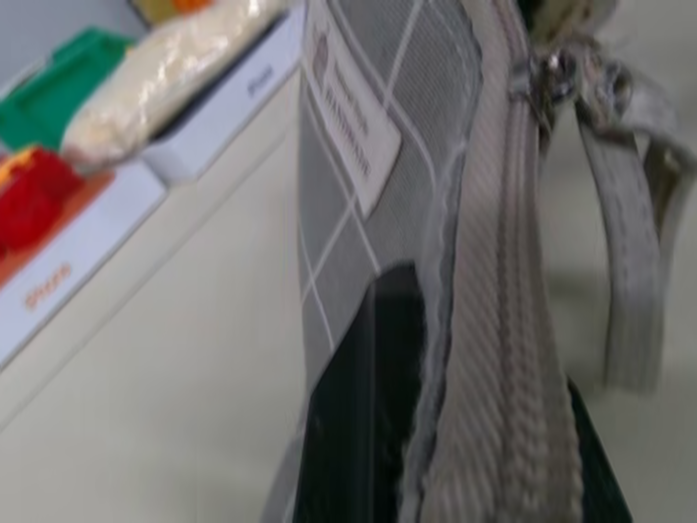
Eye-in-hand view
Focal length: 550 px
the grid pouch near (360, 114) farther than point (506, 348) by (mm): 54
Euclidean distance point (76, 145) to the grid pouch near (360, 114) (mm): 288
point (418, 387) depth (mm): 63
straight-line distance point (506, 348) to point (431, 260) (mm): 16
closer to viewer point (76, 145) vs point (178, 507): point (178, 507)
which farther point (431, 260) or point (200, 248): point (200, 248)
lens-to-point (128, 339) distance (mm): 246
